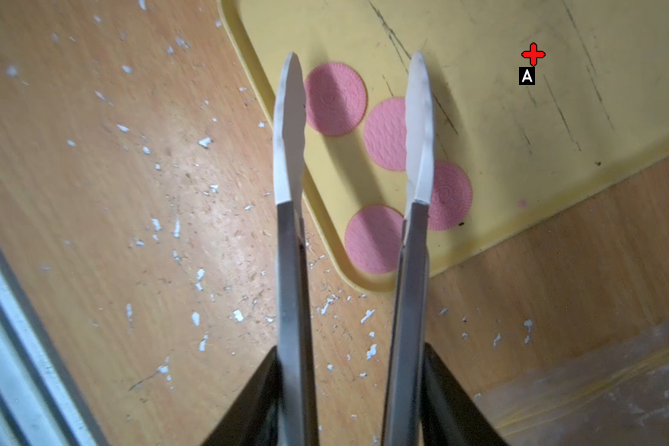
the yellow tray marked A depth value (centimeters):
17
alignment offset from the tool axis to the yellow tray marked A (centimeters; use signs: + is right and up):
(12, 9)
